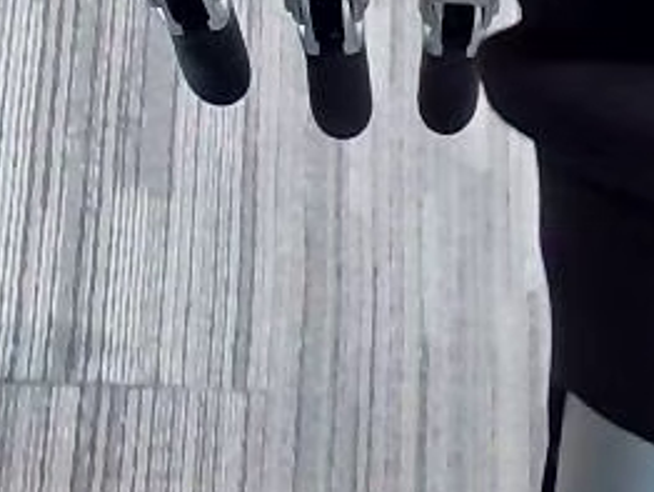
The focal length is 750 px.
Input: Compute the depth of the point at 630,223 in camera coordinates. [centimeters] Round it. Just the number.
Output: 7
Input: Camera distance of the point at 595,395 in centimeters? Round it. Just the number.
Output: 8
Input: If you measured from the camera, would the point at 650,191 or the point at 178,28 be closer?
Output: point at 650,191
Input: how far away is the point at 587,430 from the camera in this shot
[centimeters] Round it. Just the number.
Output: 8
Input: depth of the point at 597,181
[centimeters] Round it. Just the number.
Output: 6
